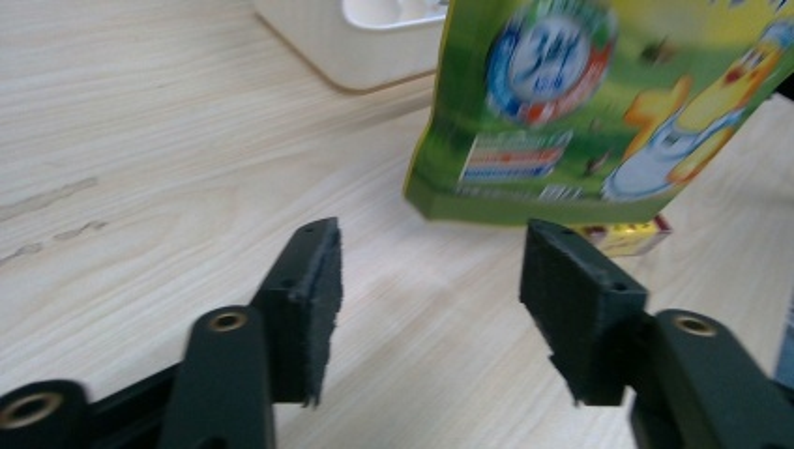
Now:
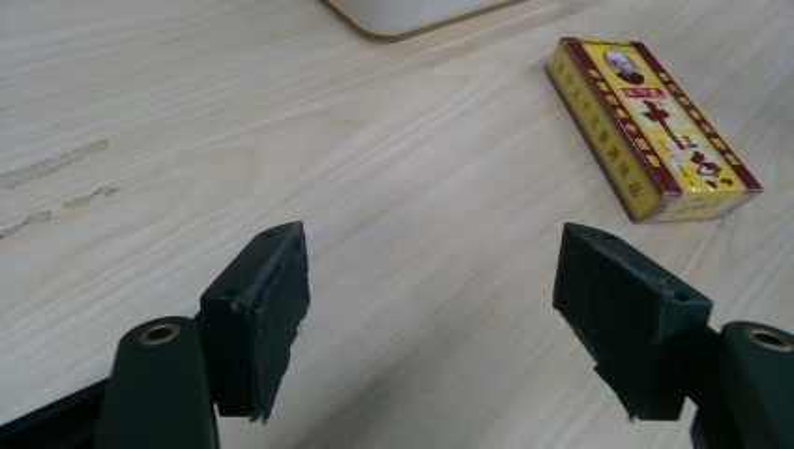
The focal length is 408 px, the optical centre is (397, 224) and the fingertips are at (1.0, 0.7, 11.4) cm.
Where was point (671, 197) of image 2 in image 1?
[598, 236]
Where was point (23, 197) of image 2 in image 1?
[16, 229]
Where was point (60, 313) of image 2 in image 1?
[50, 338]
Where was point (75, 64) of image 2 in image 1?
[66, 106]
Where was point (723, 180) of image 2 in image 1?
[640, 223]
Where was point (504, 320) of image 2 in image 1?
[456, 344]
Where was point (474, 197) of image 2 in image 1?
[432, 234]
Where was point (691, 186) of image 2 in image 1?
[614, 227]
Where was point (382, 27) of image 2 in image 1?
[353, 81]
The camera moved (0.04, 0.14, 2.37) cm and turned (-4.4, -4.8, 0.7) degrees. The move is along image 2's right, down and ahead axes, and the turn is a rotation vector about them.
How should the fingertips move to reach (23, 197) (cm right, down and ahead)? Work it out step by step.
In image 1: (16, 229)
Lens distortion: small
Corrected for the turn = (16, 229) rotated by (4.4, 4.8, -0.7) degrees = (75, 203)
Shift in x = 75 - 23 = 52 px
Pixels from centre = 75 - 397 = -322 px
Depth = (focal length * move right - pixels from centre * move ahead) / shift = (408 * 0.04 - (-322) * 2.37) / 52 = (16.32 - (-763.14)) / 52 = 779.46 / 52 = 15.0 cm
Right of the camera ≈ -13.9 cm
Down from the camera ≈ -1.0 cm
Offset = (right, down, depth) - fingertips = (-13.9, -1.0, 15.0) - (1.0, 0.7, 11.4) = (-14.9, -1.7, 3.6) cm
Would closing now pinch that exact spot? no
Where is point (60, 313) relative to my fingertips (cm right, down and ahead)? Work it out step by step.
In image 1: (50, 338)
Lens distortion: small
Corrected for the turn = (50, 338) rotated by (4.4, 4.8, -0.7) degrees = (112, 303)
Shift in x = 112 - 60 = 52 px
Pixels from centre = 112 - 397 = -285 px
Depth = (focal length * move right - pixels from centre * move ahead) / shift = (408 * 0.04 - (-285) * 2.37) / 52 = (16.32 - (-675.45)) / 52 = 691.77 / 52 = 13.3 cm
Right of the camera = (x - centre x) * depth / focal length = (60 - 397) * 13.3 / 408 = -11.0 cm
Down from the camera = (y - centre y) * depth / focal length = (313 - 224) * 13.3 / 408 = 2.9 cm
Offset = (right, down, depth) - fingertips = (-11.0, 2.9, 13.3) - (1.0, 0.7, 11.4) = (-12.0, 2.2, 1.9) cm
Would closing now pinch that exact spot? no
